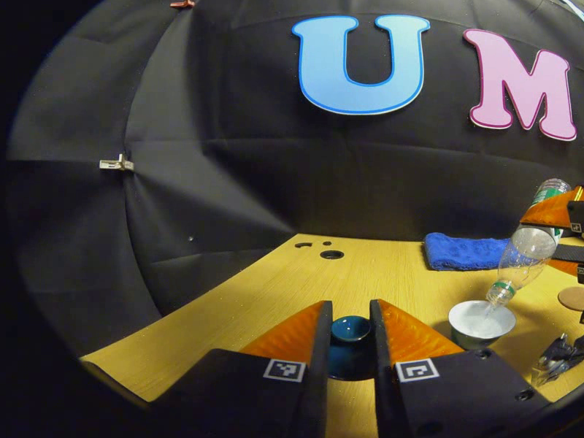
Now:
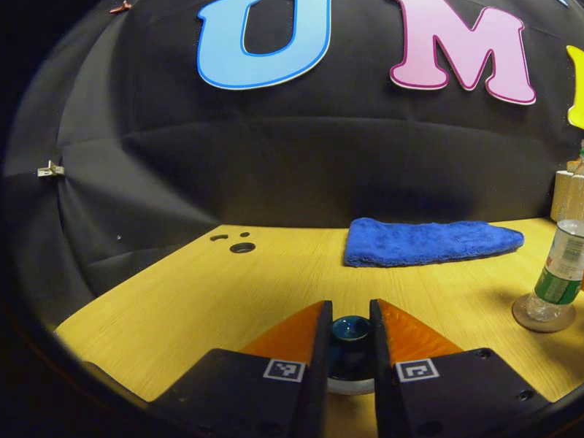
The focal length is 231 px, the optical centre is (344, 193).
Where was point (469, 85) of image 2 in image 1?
[527, 125]
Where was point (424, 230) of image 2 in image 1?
[484, 243]
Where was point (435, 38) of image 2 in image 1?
[503, 82]
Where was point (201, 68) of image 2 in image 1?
[305, 88]
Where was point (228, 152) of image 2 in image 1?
[323, 168]
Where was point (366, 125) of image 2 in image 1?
[449, 156]
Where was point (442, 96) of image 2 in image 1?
[507, 134]
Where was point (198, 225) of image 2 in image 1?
[276, 233]
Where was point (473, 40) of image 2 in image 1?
[531, 84]
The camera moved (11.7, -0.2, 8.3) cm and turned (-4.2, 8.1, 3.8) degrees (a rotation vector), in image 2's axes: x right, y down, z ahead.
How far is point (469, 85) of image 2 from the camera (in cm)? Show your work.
Same point in image 1: (527, 125)
Lens distortion: too large to triangulate
Depth ≈ 36.8 cm
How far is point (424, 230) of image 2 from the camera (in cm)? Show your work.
Same point in image 1: (484, 243)
Lens distortion: too large to triangulate
Depth ≈ 45.7 cm
